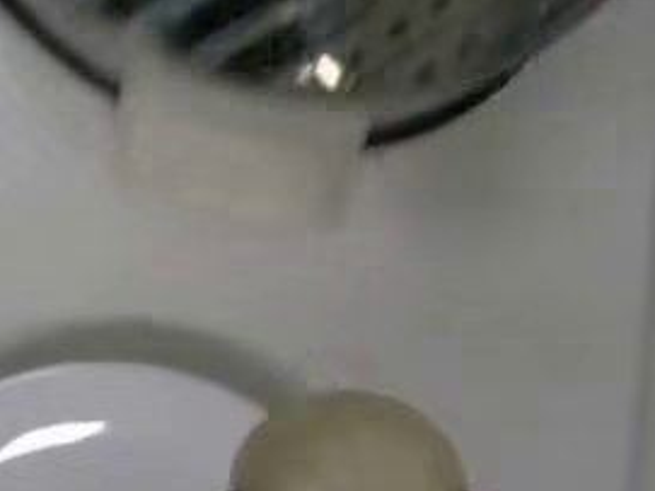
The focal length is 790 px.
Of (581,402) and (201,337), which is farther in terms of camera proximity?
(581,402)

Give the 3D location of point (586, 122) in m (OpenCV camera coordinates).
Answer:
(0.170, -0.080, 0.534)

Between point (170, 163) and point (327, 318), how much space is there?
0.738 ft

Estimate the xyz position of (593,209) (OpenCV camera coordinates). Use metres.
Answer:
(0.175, -0.023, 0.527)

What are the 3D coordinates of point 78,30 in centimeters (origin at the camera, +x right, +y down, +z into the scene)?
(-8.9, -7.6, 28.9)

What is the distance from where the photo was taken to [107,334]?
0.444m

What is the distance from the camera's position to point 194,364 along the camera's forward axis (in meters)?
0.453

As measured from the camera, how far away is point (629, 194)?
0.535 m

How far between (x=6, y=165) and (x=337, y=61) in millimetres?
212

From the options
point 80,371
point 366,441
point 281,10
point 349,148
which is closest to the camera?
point 366,441

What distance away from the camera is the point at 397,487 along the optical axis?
0.720 feet

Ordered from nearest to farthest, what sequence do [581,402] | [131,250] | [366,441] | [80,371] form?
[366,441] → [80,371] → [131,250] → [581,402]

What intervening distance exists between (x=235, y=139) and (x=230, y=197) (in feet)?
0.066

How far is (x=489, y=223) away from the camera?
1.667 ft

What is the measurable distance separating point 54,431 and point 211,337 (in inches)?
3.98

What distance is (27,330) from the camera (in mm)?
434

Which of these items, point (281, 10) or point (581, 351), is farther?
point (581, 351)

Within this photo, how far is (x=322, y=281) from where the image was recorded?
1.567 feet

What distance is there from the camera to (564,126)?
53.0cm

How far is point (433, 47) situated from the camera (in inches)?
13.80

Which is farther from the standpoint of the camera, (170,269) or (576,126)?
(576,126)

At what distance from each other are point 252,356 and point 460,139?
19.0cm

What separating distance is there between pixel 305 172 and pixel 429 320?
23.3cm
